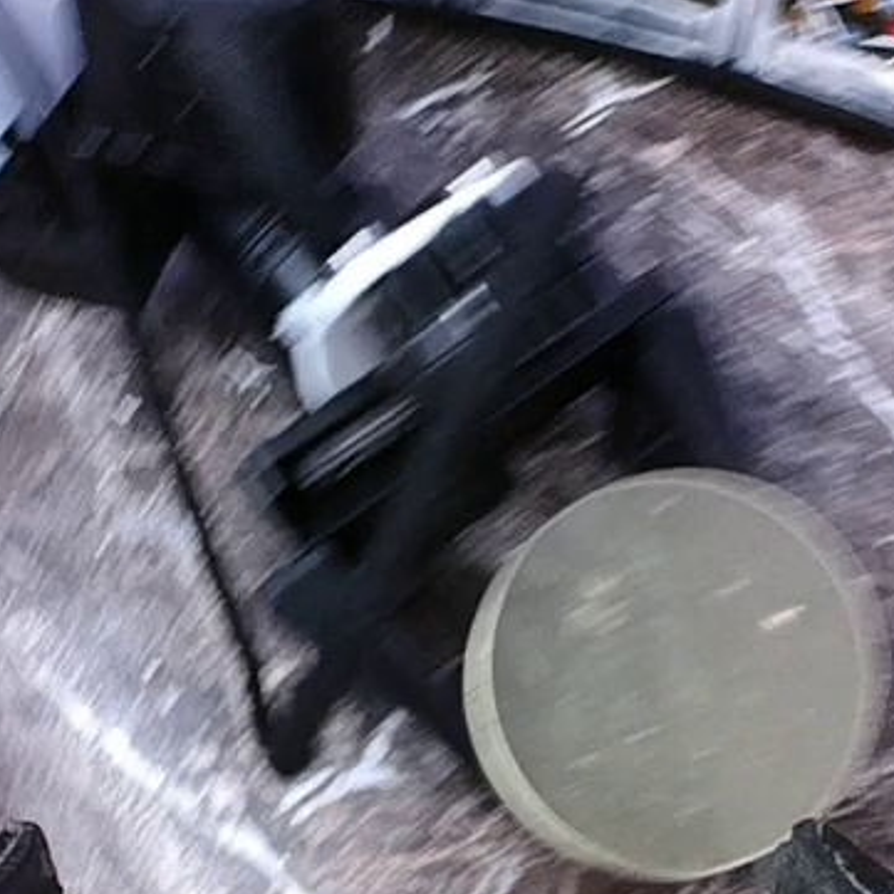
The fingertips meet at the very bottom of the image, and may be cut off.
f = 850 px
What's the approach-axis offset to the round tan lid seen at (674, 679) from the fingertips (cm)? 6.1
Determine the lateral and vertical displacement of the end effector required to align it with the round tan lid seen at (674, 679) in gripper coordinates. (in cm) 5.1 right, 2.1 down
